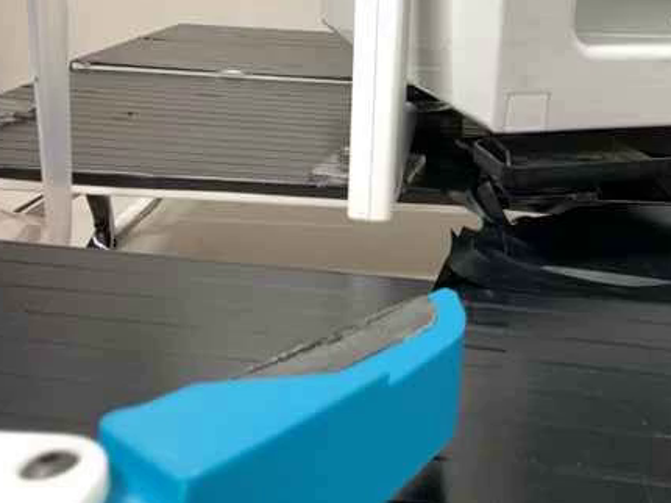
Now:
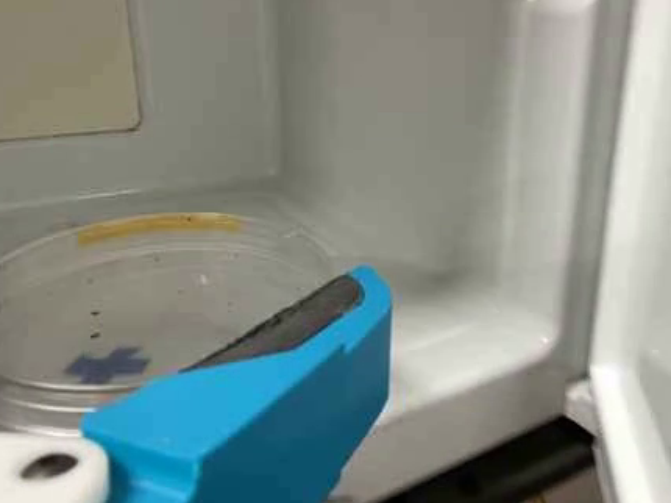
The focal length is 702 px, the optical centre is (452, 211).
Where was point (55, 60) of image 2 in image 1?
out of view
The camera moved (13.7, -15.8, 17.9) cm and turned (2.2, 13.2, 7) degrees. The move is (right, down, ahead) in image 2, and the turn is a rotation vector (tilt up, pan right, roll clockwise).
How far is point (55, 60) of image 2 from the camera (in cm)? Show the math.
Same point in image 1: out of view, so can't triangulate
Depth ≈ 36.3 cm
